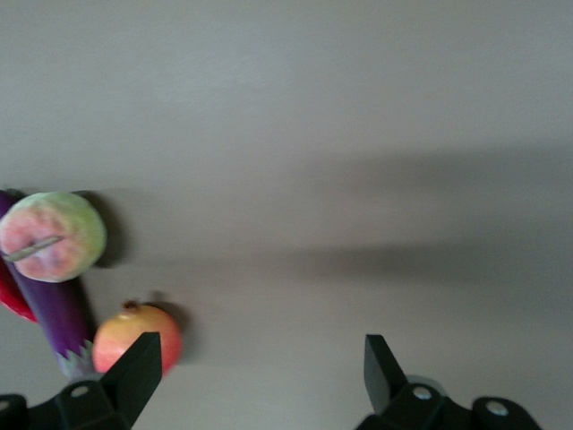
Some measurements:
Question: If the wrist camera rolled 180 degrees about its lens axis, on which side of the red chili pepper seen at x=12, y=299 would the round red-yellow fruit seen at x=116, y=335 appear, right or left?
Answer: left

Question: Tapping the round red-yellow fruit seen at x=116, y=335 on its right side as the camera sees it: will that move the round red-yellow fruit seen at x=116, y=335 away from the red chili pepper seen at x=12, y=299?
Answer: no

Question: With respect to the eggplant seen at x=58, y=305, does a rightward slide of the gripper in the camera image move it toward it or away from it?
Answer: away from it

Question: After a pan to centre the eggplant that goes twice as far as needed, on which side of centre does the eggplant end up, right or left?
Answer: right

